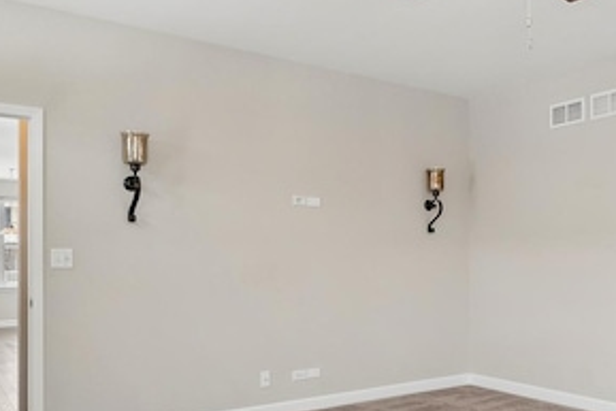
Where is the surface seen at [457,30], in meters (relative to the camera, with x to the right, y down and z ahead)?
(0.98, -1.12, 4.34)

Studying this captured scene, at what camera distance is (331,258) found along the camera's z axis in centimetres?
522

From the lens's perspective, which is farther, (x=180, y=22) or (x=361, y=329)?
(x=361, y=329)

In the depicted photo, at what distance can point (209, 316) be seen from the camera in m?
4.70

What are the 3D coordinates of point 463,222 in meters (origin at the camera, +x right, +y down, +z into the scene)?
(1.41, 0.15, 5.91)

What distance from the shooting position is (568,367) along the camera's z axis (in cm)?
485

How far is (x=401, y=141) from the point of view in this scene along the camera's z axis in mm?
5648

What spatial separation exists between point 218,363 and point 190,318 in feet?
1.21

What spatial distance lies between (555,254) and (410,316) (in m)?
1.31

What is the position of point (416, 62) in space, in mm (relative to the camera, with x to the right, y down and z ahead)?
(830, -1057, 5053)

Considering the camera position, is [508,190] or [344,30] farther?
[508,190]

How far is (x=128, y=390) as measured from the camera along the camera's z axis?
4.39m

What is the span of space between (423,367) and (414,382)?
0.50ft

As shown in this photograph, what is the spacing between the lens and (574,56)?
472cm

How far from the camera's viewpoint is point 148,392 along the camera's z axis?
4447mm

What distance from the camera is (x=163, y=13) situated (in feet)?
14.2

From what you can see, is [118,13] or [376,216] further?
[376,216]

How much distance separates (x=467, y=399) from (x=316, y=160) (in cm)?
223

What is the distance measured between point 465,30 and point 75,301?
2.95 meters

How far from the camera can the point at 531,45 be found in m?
4.54

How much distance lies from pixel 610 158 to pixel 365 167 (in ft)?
6.21
